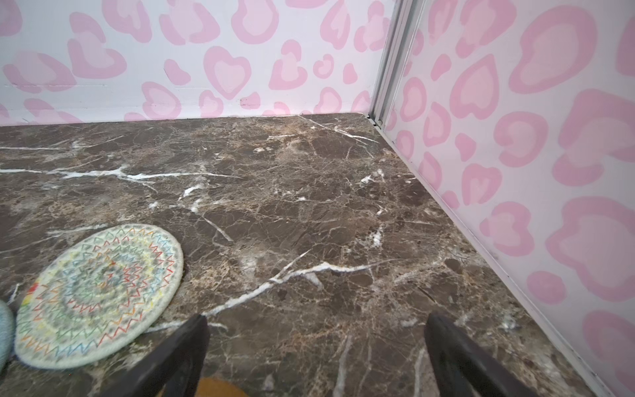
**How far from the camera would you say the spot at (125, 349) is? Report lengths in m. Round it.**
0.15

**The spot at (402, 23) or the spot at (53, 192), which one's closer?**
spot at (53, 192)

**What's the distance to the spot at (325, 85) from the camera position? Report lengths in m. Round it.**
0.43

**Which has the larger depth value, the spot at (75, 108) or the spot at (68, 255)?**
spot at (75, 108)

**Distance of the spot at (441, 280) from the lens? Report lengths in m. Round it.**
0.21

**Q: distance between the spot at (402, 23) and the spot at (75, 108)? Report lengths in m. Round it.**
0.54

**How long would a straight line from the spot at (53, 192) to the spot at (325, 85) be? Report lengths in m. Round it.**
0.41

**What distance separates the spot at (441, 280) from the spot at (125, 349)? Report lengths in m. Round it.**
0.26

